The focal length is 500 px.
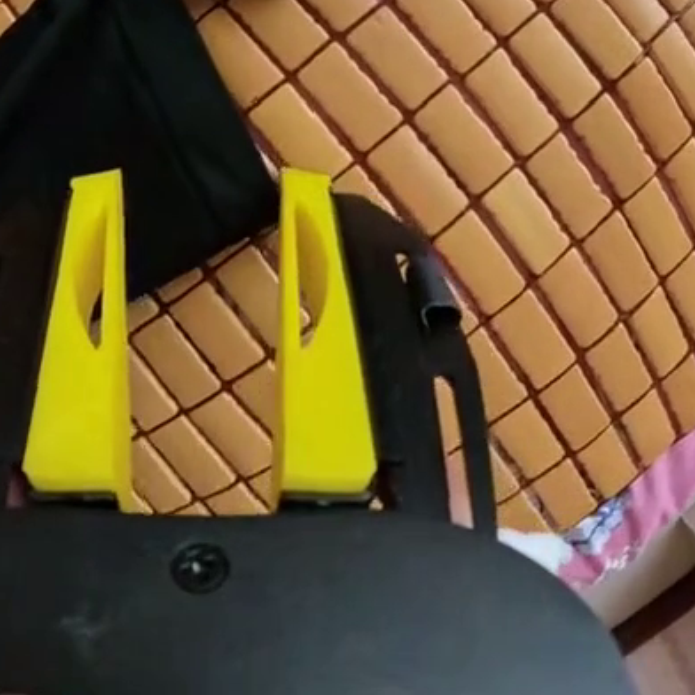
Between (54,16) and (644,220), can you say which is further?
(644,220)

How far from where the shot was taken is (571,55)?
6.20 inches

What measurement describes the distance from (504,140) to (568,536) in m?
0.187

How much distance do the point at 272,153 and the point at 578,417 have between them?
16.5 centimetres

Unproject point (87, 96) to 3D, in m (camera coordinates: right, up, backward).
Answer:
(-0.096, 0.091, -0.151)

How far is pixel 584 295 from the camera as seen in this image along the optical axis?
0.190 meters

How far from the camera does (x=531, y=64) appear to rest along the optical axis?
158 mm

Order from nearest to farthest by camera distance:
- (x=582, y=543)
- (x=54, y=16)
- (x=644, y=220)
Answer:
(x=54, y=16) < (x=644, y=220) < (x=582, y=543)

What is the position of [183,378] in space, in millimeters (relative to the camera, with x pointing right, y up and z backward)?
(-64, -14, -194)

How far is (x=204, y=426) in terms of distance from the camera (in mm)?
202

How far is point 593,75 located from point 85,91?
19.5cm

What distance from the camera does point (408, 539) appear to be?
0.060m

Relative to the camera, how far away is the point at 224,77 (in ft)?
0.500

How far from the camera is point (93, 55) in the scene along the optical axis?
0.144 m

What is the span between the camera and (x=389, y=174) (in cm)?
16.9

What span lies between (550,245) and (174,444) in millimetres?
167

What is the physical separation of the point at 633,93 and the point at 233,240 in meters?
0.164

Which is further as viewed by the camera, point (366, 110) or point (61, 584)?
point (366, 110)

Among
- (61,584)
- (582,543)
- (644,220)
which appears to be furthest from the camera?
(582,543)

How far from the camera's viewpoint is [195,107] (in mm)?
153

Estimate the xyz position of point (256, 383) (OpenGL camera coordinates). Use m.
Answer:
(-0.035, -0.015, -0.195)

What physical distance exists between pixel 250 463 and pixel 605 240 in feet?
0.537
